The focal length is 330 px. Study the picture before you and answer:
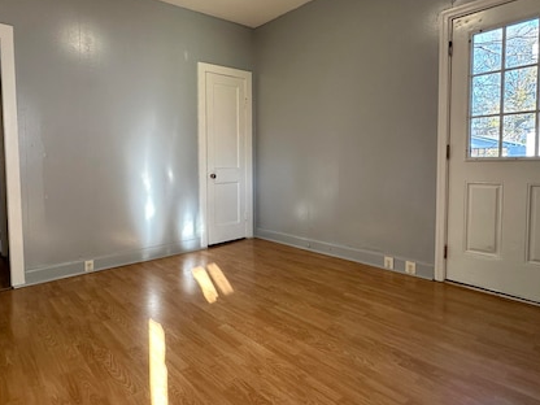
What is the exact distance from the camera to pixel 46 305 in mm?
2288

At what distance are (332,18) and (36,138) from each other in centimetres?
311

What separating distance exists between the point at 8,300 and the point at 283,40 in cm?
383

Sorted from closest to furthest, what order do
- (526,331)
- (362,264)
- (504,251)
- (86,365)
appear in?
(86,365), (526,331), (504,251), (362,264)

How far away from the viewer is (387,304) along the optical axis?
263 centimetres

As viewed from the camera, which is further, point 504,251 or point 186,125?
point 186,125

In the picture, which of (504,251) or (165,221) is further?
(165,221)

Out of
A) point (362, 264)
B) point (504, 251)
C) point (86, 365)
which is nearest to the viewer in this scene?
point (86, 365)

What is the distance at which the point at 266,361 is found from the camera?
1839mm

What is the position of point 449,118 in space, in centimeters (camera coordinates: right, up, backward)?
(140, 69, -293)

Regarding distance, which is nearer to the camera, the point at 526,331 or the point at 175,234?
the point at 526,331

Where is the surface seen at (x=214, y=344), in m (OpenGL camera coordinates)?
(-0.34, -0.80, -1.95)

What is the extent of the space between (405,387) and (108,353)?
58.5 inches

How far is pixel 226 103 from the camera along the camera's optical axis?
13.4ft

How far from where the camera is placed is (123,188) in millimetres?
3195

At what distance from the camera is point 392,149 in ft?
10.7

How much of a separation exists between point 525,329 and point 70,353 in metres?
2.67

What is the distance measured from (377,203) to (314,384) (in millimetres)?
2075

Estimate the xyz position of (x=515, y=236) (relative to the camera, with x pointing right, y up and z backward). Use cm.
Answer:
(171, -22, -276)

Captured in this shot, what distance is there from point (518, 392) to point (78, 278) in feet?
9.91

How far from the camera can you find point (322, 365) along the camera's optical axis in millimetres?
1845

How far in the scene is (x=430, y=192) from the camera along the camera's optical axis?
310 centimetres

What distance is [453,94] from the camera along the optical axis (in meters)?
2.89
